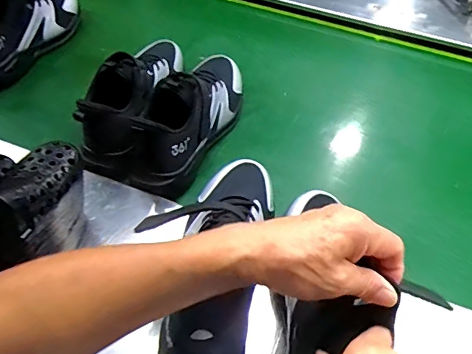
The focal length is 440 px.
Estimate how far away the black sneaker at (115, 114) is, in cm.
66.3
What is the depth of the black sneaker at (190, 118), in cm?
64.6
